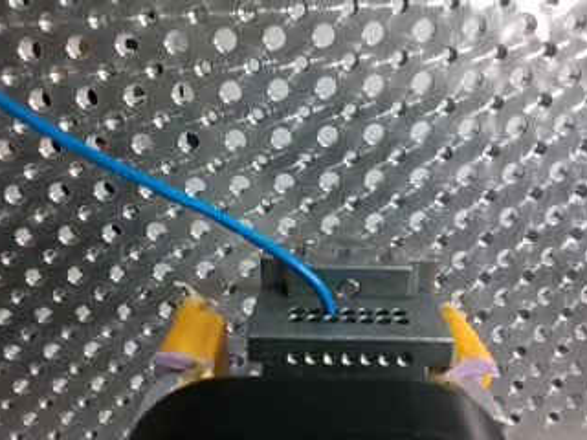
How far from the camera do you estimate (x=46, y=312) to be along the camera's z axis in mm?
271

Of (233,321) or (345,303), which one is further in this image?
(233,321)

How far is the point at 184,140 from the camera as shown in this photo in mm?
241

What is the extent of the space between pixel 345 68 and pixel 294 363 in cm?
14.7

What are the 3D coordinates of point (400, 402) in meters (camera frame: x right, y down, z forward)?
(0.016, 0.027, 0.081)

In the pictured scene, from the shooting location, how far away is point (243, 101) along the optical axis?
23.4 cm

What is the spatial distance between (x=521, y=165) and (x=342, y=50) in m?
0.092

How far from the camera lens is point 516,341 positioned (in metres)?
0.263

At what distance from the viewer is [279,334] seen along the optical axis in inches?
4.50

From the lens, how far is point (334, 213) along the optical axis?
248 mm

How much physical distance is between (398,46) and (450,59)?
2.2 centimetres

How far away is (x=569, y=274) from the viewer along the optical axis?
0.253 meters

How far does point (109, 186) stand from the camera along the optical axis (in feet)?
0.829

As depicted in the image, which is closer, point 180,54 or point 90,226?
point 180,54

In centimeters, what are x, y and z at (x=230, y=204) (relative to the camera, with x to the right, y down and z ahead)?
(-2.8, -0.7, 24.8)

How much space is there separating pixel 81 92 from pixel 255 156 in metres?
0.077

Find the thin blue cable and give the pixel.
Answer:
(151,187)
